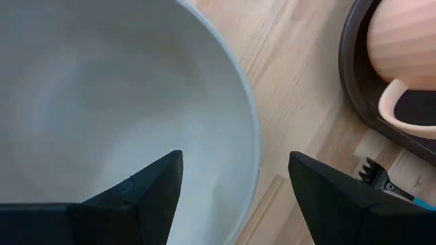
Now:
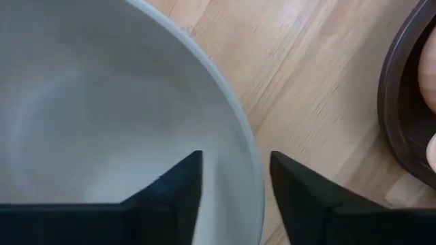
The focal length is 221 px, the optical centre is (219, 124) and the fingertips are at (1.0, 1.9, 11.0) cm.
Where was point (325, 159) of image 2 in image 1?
[304, 123]
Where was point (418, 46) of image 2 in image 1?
[365, 26]
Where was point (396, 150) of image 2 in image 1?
[360, 112]
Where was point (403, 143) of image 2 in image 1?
[364, 105]
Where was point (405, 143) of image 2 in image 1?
[365, 105]
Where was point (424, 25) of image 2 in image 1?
[366, 9]
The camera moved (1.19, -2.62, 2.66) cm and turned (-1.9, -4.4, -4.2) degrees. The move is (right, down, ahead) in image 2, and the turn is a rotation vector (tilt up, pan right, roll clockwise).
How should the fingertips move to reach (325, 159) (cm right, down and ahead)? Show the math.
Match in image 1: (304, 123)
Lens distortion: small
Without the rotation = (304, 123) rotated by (1.9, 4.4, 4.2) degrees = (324, 123)
Parallax in y = 123 - 159 = -36 px
Pixels from centre = 123 - 124 = -1 px
Depth = (focal length * move down - pixels from centre * move ahead) / parallax = (221 * (-2.62) - (-1) * 2.66) / (-36) = (-579.02 - (-2.66)) / (-36) = -576.36 / (-36) = 16.0 cm
Right of the camera = (x - centre x) * depth / focal length = (325 - 219) * 16.0 / 221 = 7.7 cm
Down from the camera = (y - centre y) * depth / focal length = (159 - 124) * 16.0 / 221 = 2.5 cm
Offset = (right, down, depth) - fingertips = (7.7, 2.5, 16.0) - (1.0, 1.9, 11.0) = (6.7, 0.6, 5.0) cm
If I closed now, would that point be between the fingertips? no
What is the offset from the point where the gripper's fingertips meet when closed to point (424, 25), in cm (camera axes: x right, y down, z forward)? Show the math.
Match in image 1: (366, 9)
Lens distortion: small
Without the rotation = (366, 9) rotated by (1.9, 4.4, 4.2) degrees = (404, 5)
Parallax in x = 404 - 424 = -20 px
Pixels from centre = 404 - 219 = 185 px
Depth = (focal length * move right - pixels from centre * move ahead) / parallax = (221 * 1.19 - 185 * 2.66) / (-20) = (262.99 - 492.1) / (-20) = -229.11 / (-20) = 11.5 cm
Right of the camera ≈ 10.8 cm
Down from the camera ≈ -5.2 cm
Offset = (right, down, depth) - fingertips = (10.8, -5.2, 11.5) - (1.0, 1.9, 11.0) = (9.8, -7.1, 0.5) cm
If I closed now, would that point be between the fingertips? no
